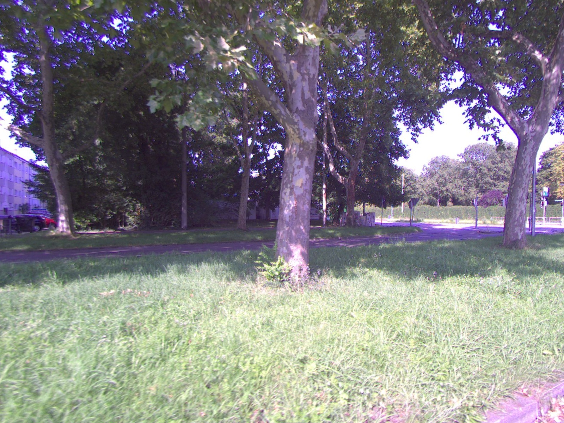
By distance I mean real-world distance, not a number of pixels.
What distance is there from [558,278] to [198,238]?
15.5 metres

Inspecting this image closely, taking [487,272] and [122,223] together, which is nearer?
[487,272]

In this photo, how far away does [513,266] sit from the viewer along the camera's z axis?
7.08 meters

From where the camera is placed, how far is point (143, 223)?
84.4ft

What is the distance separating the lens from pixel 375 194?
115 ft

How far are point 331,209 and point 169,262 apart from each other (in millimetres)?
27564

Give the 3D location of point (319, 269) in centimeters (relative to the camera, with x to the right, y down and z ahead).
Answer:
(76, 111, 682)

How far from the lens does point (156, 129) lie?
82.2 feet

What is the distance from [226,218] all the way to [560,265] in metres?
30.8

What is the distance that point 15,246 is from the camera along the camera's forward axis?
14.8 metres

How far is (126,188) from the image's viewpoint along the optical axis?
2642cm

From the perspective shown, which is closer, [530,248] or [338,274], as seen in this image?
[338,274]

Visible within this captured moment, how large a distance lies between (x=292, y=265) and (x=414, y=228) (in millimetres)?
27025

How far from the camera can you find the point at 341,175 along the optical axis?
95.9 ft

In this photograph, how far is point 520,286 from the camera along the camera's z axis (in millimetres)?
5016

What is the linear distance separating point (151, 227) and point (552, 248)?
2351 centimetres

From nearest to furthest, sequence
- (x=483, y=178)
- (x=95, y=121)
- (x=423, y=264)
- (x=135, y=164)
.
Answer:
(x=423, y=264) < (x=95, y=121) < (x=135, y=164) < (x=483, y=178)

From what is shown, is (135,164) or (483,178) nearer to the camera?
(135,164)

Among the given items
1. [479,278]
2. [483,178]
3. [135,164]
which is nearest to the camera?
[479,278]

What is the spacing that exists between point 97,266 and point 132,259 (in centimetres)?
74

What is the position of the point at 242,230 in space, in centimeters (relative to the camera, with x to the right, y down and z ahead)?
(-250, 119, 2248)

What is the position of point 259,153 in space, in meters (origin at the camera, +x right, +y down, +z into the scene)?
(-2.27, -5.72, 35.66)

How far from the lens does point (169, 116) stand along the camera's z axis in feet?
14.4
